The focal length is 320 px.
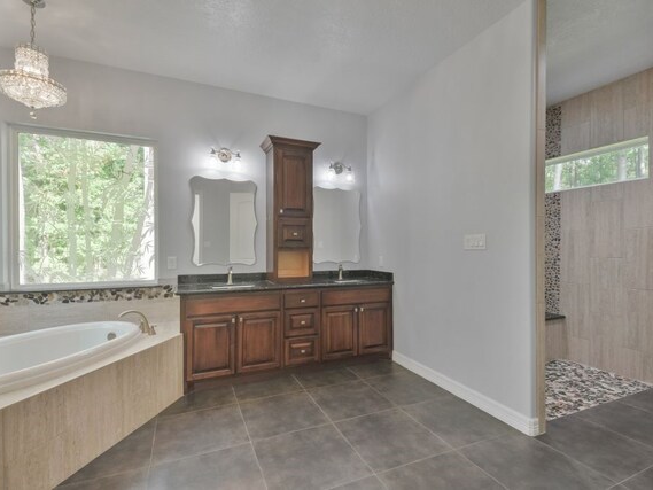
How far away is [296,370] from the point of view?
320 centimetres

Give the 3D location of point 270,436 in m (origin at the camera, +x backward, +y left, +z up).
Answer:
(-2.10, 0.37, -1.26)

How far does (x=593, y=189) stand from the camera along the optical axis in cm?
331

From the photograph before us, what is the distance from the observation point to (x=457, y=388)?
106 inches

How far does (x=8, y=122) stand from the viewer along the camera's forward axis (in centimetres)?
266

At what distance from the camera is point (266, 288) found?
3006 millimetres

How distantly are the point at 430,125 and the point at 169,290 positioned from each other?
2.97m

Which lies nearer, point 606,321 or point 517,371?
point 517,371

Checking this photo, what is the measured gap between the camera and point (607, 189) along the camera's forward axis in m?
3.19

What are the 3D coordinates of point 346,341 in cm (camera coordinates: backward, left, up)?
(-336, -20, -101)

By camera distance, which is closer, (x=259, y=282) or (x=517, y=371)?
(x=517, y=371)

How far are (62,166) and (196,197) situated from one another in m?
1.14

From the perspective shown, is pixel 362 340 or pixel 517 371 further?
pixel 362 340

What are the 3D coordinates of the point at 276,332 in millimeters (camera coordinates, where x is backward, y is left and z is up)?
(-3058, 486, -834)

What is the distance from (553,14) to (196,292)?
344cm

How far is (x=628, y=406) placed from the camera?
2.48 meters

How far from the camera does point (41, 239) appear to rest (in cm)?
278

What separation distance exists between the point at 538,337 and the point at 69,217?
3.89 metres

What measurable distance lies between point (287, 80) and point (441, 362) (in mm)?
3094

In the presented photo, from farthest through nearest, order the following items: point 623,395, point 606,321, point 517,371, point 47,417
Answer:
point 606,321
point 623,395
point 517,371
point 47,417

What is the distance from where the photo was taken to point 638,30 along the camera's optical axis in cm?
242

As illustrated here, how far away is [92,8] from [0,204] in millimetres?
1759

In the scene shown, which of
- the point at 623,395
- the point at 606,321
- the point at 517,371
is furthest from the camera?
the point at 606,321
